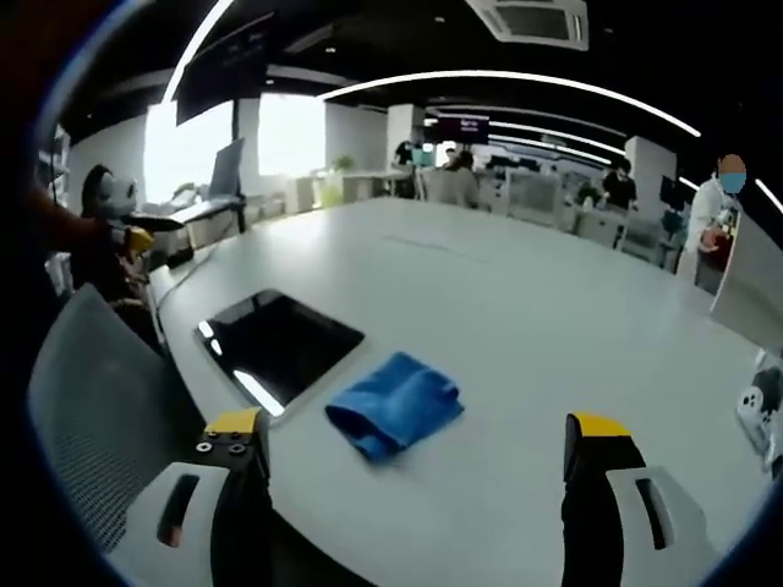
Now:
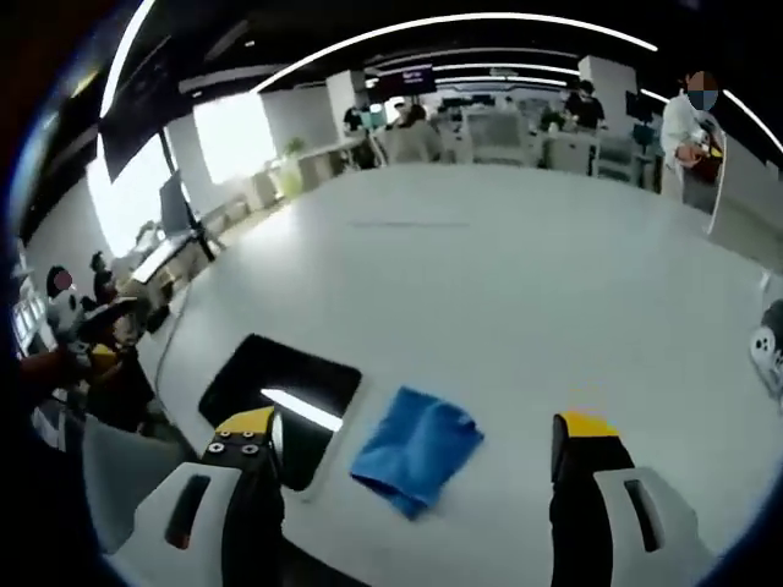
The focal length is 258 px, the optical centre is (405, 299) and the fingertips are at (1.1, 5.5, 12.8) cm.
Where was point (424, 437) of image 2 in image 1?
[407, 393]
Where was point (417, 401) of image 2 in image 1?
[409, 365]
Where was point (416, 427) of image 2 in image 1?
[402, 384]
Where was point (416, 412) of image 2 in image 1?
[406, 373]
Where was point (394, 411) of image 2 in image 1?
[386, 368]
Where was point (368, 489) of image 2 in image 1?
[339, 431]
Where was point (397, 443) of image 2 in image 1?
[380, 392]
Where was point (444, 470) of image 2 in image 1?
[418, 427]
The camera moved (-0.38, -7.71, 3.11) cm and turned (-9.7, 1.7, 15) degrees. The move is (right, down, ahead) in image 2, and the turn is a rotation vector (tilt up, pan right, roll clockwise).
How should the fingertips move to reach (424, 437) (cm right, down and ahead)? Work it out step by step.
In image 1: (407, 393)
Lens distortion: too large to triangulate
Depth by eye ≈ 19.9 cm
Right of the camera ≈ 1.6 cm
Down from the camera ≈ 11.9 cm
Offset = (right, down, depth) − fingertips = (1.6, 11.9, 19.9) − (1.1, 5.5, 12.8) = (0.5, 6.4, 7.1) cm
Between the fingers? no
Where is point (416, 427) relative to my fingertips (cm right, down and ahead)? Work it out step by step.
In image 1: (402, 384)
Lens distortion: too large to triangulate
Depth by eye ≈ 21.1 cm
Right of the camera ≈ 1.0 cm
Down from the camera ≈ 11.5 cm
Offset = (right, down, depth) − fingertips = (1.0, 11.5, 21.1) − (1.1, 5.5, 12.8) = (-0.1, 6.0, 8.3) cm
Between the fingers? no
